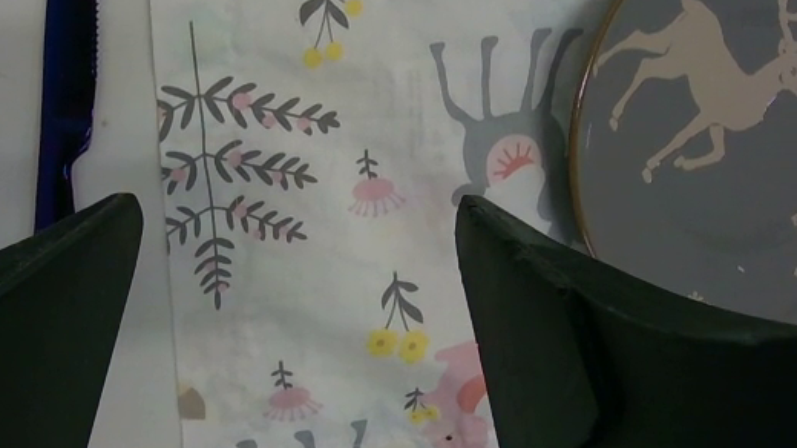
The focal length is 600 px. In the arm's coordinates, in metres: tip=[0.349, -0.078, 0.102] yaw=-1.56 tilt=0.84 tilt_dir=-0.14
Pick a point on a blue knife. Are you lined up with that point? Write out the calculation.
Blue knife: at (71, 6)
Going straight down, the gripper lands at: (264, 166)
Gap right in the image ≈ -0.074 m
Gap up in the image ≈ 0.063 m
Image right, in the arm's axes = (cos(yaw), sin(yaw)) = (cos(-1.56), sin(-1.56)) = (0.011, -1.000)
Image up, in the arm's axes = (-sin(yaw), cos(yaw)) = (1.000, 0.011)
Move = gap right × image right + gap up × image up = -0.074 × (0.011, -1.000) + 0.063 × (1.000, 0.011) = (0.062, 0.075) m
Target = tip + move = (0.349, -0.078) + (0.062, 0.075) = (0.411, -0.003) m
Length of the move = √(0.062² + 0.075²) = 0.097 m
Lined up (within 0.02 m)? 0.097 ≥ 0.02, so no
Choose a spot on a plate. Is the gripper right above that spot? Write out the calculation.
Plate: at (687, 132)
Going straight down, the gripper lands at: (264, 166)
Gap right in the image ≈ 0.194 m
Gap up in the image ≈ 0.012 m
Image right, in the arm's axes = (cos(yaw), sin(yaw)) = (cos(-1.56), sin(-1.56)) = (0.011, -1.000)
Image up, in the arm's axes = (-sin(yaw), cos(yaw)) = (1.000, 0.011)
Move = gap right × image right + gap up × image up = 0.194 × (0.011, -1.000) + 0.012 × (1.000, 0.011) = (0.014, -0.194) m
Target = tip + move = (0.349, -0.078) + (0.014, -0.194) = (0.363, -0.272) m
Length of the move = √(0.014² + (-0.194)²) = 0.195 m
Lined up (within 0.02 m)? 0.195 ≥ 0.02, so no
